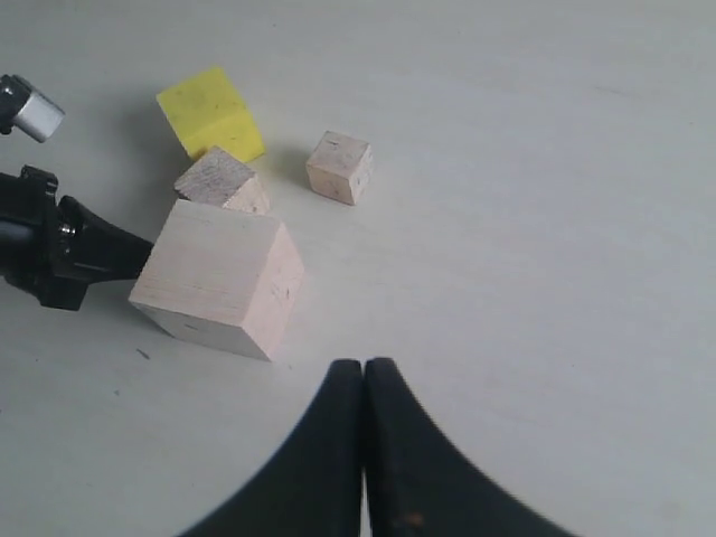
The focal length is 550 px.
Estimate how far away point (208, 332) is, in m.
0.376
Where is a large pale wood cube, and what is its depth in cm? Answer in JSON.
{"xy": [220, 276], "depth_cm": 35.5}
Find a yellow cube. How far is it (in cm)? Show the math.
Position in the image: (212, 112)
Opposite edges: (179, 140), (246, 104)
Apparent size = sqrt((246 - 179)**2 + (140 - 104)**2) = 76 px
True size ~ 6.1 cm
Depth = focal length * true size / apparent size = 550 * 6.1 / 76 = 44.1 cm
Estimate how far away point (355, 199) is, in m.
0.458
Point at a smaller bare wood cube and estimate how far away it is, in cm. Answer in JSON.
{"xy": [223, 185], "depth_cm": 41.9}
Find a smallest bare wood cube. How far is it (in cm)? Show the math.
Position in the image: (339, 167)
Opposite edges: (328, 197), (348, 137)
Apparent size = sqrt((348 - 328)**2 + (197 - 137)**2) = 63 px
True size ~ 5.3 cm
Depth = focal length * true size / apparent size = 550 * 5.3 / 63 = 46.3 cm
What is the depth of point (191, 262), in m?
0.362
